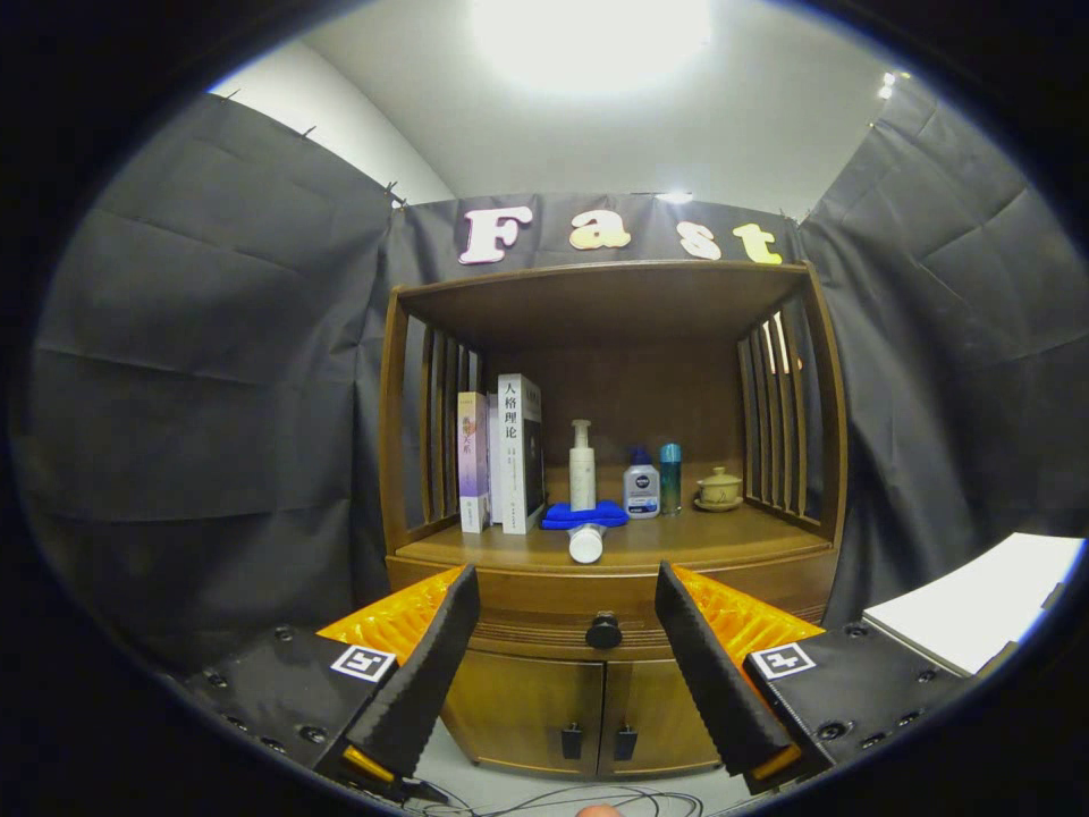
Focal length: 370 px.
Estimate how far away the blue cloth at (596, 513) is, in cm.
55.7
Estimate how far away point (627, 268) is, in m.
0.404
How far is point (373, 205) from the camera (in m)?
1.075
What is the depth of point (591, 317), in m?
0.559
